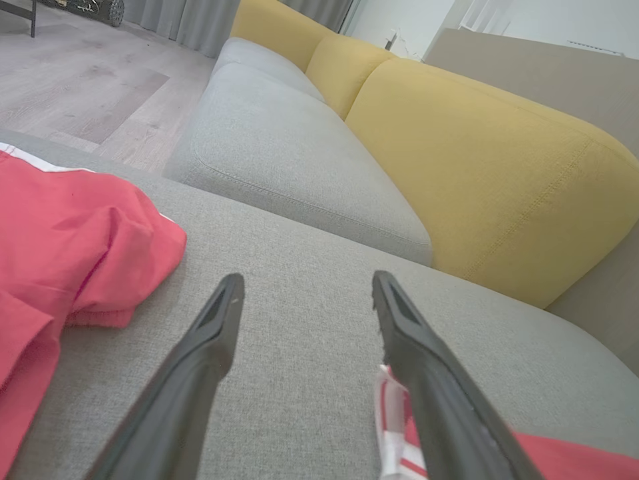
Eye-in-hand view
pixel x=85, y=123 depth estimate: 111.3 centimeters.
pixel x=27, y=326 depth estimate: 11.7 centimeters.
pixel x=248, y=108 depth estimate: 80.0 centimeters.
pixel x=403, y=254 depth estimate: 66.9 centimeters.
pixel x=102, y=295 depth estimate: 15.5 centimeters.
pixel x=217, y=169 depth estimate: 52.9 centimeters.
